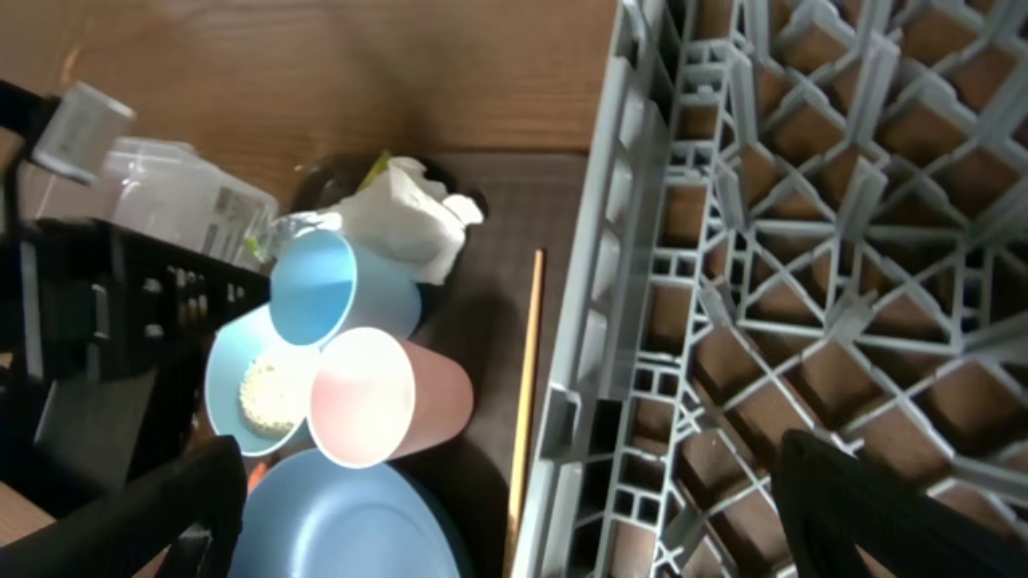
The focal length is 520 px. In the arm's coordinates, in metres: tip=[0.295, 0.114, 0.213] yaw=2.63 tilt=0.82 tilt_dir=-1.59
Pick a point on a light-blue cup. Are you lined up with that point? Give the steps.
Light-blue cup: pixel (330, 273)
Going straight down, the gripper lands at: (689, 447)
Gap right in the image: about -0.217 m
Gap up in the image: about 0.110 m
Image right, in the arm's axes = (cos(yaw), sin(yaw)) = (cos(2.63), sin(2.63)) = (-0.872, 0.490)
Image up, in the arm's axes = (-sin(yaw), cos(yaw)) = (-0.490, -0.872)
Move = gap right * image right + gap up * image up = -0.217 * (-0.872, 0.490) + 0.110 * (-0.490, -0.872) = (0.135, -0.202) m
Goal = tip + move = (0.295, 0.114) + (0.135, -0.202) = (0.430, -0.088) m
Length of the move = sqrt(0.135^2 + (-0.202)^2) = 0.243 m
Lined up (within 0.02 m)? 0.243 >= 0.02, so no
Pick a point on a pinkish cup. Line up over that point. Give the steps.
Pinkish cup: pixel (391, 394)
Going straight down, the gripper lands at: (689, 447)
Gap right in the image: about -0.159 m
Gap up in the image: about 0.029 m
Image right, in the arm's axes = (cos(yaw), sin(yaw)) = (cos(2.63), sin(2.63)) = (-0.872, 0.490)
Image up, in the arm's axes = (-sin(yaw), cos(yaw)) = (-0.490, -0.872)
Move = gap right * image right + gap up * image up = -0.159 * (-0.872, 0.490) + 0.029 * (-0.490, -0.872) = (0.124, -0.103) m
Goal = tip + move = (0.295, 0.114) + (0.124, -0.103) = (0.419, 0.011) m
Length of the move = sqrt(0.124^2 + (-0.103)^2) = 0.161 m
Lined up already (within 0.02 m)? 0.161 >= 0.02, so no
